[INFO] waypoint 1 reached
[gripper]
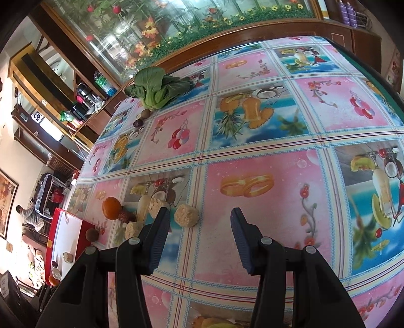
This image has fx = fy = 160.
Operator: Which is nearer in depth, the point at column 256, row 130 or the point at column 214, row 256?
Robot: the point at column 214, row 256
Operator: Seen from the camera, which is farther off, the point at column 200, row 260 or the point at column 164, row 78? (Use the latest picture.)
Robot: the point at column 164, row 78
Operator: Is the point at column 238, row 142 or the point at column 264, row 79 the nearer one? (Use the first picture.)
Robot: the point at column 238, row 142
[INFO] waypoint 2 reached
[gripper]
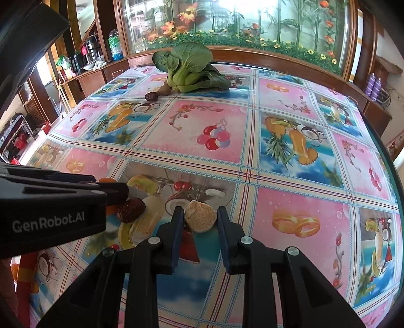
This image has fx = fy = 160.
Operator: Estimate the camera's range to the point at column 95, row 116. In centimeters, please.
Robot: 25.0 centimetres
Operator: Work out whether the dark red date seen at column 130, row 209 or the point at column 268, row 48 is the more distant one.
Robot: the point at column 268, row 48
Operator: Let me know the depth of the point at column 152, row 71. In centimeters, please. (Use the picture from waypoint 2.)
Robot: 37.5 centimetres
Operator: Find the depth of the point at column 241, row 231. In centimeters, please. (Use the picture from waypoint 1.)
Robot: 8.5 centimetres
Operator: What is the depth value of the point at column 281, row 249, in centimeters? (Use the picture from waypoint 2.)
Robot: 10.0 centimetres
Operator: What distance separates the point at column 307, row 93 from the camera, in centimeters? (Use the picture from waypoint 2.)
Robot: 25.5 centimetres
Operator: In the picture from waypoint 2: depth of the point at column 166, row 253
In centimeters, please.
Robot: 6.8 centimetres
